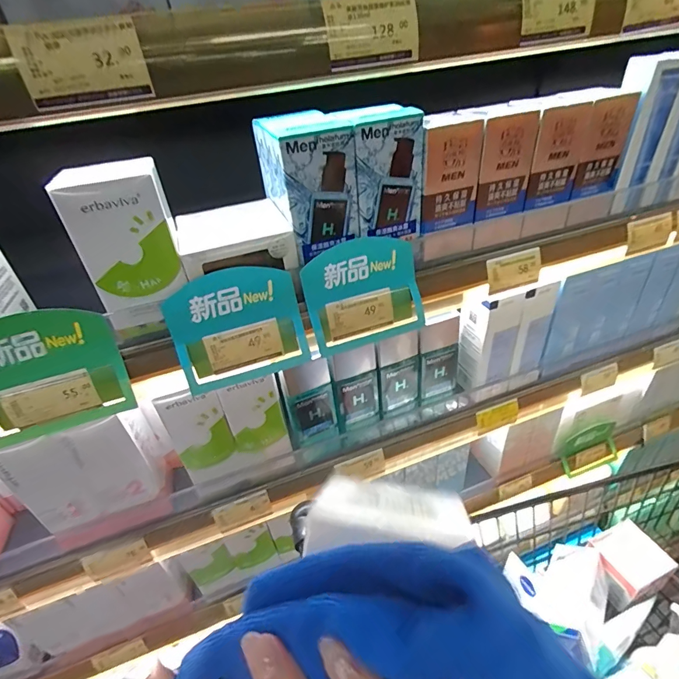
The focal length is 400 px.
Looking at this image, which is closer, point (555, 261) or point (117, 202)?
point (117, 202)

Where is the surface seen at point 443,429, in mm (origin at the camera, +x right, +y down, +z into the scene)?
(139, 120, 537)

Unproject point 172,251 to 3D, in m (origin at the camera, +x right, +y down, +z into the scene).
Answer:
(-0.129, -0.068, 0.311)

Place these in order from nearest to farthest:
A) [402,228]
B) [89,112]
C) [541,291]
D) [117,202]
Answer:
[89,112] < [117,202] < [402,228] < [541,291]

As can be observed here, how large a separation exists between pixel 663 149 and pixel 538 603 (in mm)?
577

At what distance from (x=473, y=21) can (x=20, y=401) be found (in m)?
0.445

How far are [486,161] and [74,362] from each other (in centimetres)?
39.0

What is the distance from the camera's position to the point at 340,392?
0.459 meters

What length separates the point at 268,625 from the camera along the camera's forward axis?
152 mm

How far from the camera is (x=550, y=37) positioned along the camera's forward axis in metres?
0.306

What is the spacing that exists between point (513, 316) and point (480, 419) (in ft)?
0.500

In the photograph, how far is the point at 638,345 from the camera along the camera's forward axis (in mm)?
601

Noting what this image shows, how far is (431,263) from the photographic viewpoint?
0.404m

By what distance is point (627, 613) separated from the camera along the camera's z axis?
1.782ft

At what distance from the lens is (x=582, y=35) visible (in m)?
0.314

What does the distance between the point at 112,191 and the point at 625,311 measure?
62.2 centimetres

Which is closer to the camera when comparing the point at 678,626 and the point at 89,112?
the point at 89,112

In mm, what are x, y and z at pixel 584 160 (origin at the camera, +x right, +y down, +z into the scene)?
(242, -177, 397)

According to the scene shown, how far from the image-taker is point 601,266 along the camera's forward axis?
47.2cm

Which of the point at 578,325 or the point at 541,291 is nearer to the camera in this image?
the point at 541,291

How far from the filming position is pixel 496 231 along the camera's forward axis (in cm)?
40.6

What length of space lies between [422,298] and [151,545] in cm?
40.4

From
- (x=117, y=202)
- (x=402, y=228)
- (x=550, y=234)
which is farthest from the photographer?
(x=550, y=234)
